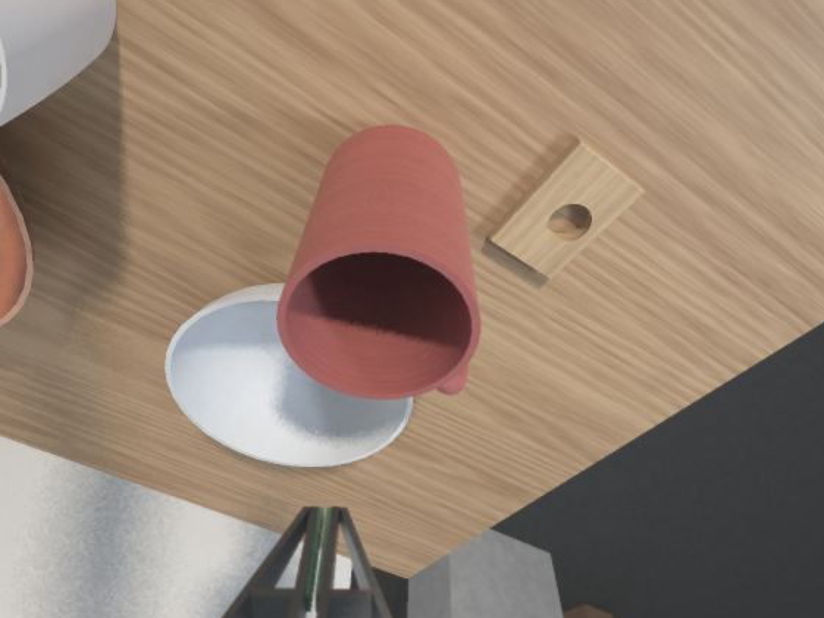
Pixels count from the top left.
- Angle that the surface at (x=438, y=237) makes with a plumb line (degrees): 0
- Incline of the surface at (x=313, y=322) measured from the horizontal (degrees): 90
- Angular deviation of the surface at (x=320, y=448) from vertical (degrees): 20
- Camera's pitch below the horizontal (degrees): 52
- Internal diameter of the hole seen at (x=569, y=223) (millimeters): 21
